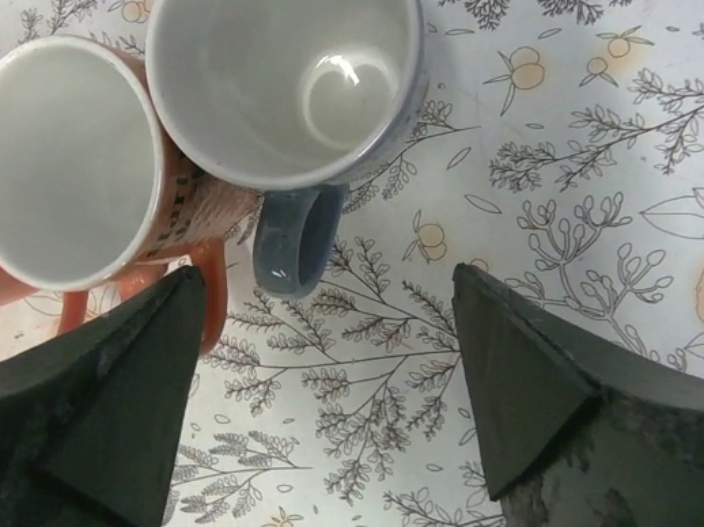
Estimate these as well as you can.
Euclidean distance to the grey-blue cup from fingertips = 8.8 cm.
